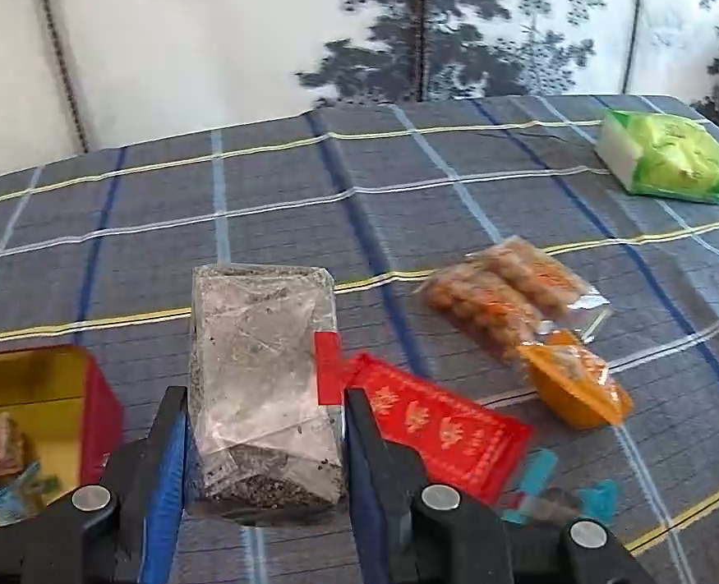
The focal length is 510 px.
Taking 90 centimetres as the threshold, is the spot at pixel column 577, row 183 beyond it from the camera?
No.
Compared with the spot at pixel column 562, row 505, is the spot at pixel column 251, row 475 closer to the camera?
Yes.
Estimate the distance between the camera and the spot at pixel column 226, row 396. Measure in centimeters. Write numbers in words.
Ten centimetres.
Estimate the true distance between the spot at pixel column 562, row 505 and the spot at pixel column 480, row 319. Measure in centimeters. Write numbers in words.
Thirteen centimetres.
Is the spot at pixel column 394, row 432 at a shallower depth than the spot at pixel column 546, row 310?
Yes.
